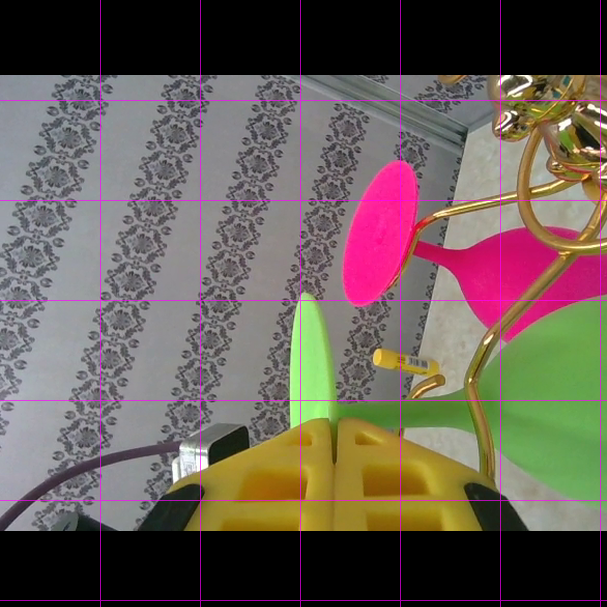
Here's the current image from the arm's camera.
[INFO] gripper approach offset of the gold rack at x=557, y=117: 4 centimeters
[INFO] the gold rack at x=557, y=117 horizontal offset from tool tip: Right 6 centimeters
